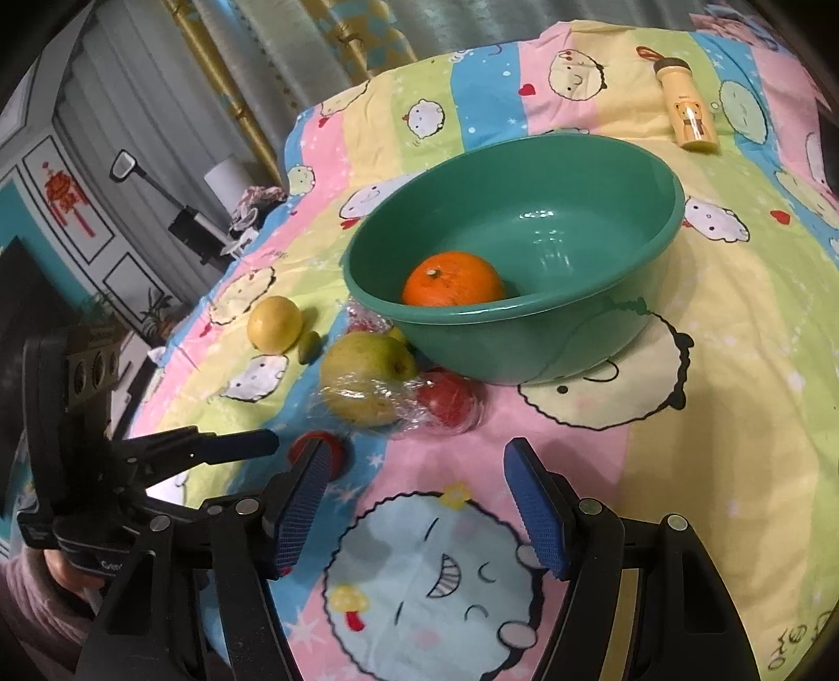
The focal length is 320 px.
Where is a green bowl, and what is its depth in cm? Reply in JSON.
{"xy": [525, 346], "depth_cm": 12.4}
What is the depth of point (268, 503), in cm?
7.5
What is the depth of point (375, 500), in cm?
15.6
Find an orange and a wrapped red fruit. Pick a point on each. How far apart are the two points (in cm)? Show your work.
Orange: pixel (454, 281), depth ≈ 17.4 cm
Wrapped red fruit: pixel (446, 401), depth ≈ 15.5 cm
Difference in the image plane ≈ 6.4 cm
Depth difference = 17.4 - 15.5 = 1.9 cm
Straight-line distance = √(difference in the image plane² + depth difference²) = √(6.4² + 1.9²) = 6.7 cm
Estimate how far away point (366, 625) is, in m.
0.11
